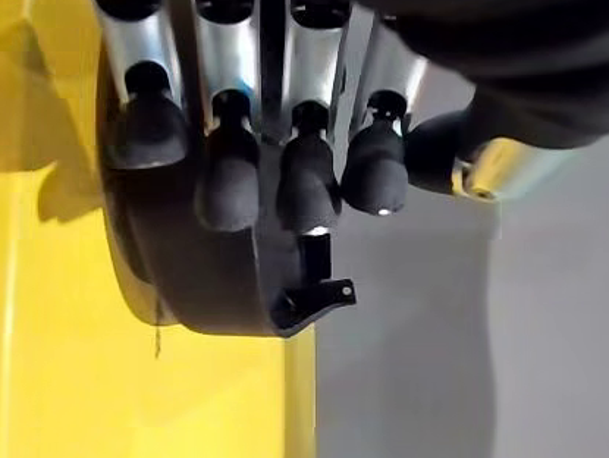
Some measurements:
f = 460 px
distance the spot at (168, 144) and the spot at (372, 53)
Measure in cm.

roughly 5.1 centimeters

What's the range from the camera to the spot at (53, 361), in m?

roughly 0.108 meters

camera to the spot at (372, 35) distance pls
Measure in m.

roughly 0.103 meters

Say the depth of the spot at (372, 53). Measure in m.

roughly 0.106 meters

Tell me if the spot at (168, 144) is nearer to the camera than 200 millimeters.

yes

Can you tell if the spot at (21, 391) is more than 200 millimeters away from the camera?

no

